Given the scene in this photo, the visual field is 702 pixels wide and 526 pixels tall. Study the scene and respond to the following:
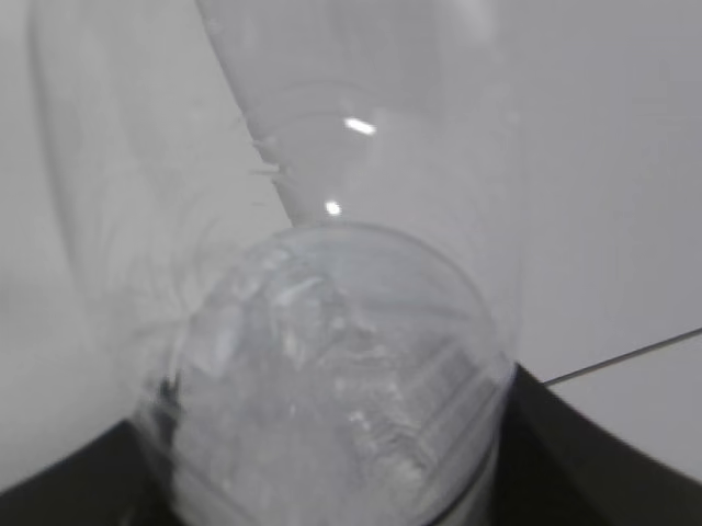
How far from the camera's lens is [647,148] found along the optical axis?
0.30 m

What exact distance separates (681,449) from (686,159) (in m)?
0.17

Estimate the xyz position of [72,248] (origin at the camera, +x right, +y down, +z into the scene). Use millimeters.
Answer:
(-132, 2, 255)

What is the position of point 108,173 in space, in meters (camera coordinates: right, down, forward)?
(-0.120, -0.034, 0.266)

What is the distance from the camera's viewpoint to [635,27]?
11.61 inches

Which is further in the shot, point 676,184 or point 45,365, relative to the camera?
point 676,184

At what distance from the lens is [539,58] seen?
323 mm

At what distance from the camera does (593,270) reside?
0.32m

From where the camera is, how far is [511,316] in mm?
333

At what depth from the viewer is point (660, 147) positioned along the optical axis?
0.974ft

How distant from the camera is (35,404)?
0.22 meters

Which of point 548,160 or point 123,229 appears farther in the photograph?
point 548,160

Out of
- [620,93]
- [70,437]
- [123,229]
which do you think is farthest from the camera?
[620,93]

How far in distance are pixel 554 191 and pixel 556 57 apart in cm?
7.8

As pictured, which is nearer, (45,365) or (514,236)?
(45,365)

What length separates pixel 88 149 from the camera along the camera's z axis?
0.868 ft

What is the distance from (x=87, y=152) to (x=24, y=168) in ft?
0.10

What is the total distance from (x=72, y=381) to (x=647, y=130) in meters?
0.31

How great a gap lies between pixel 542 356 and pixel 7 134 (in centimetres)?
32.2

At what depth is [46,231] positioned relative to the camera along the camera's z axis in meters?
0.25

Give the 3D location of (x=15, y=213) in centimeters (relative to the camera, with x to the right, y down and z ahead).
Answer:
(-15.3, -1.4, 24.6)

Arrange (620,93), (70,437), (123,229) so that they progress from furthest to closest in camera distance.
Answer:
(620,93) > (123,229) > (70,437)

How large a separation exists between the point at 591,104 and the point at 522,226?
0.261 ft
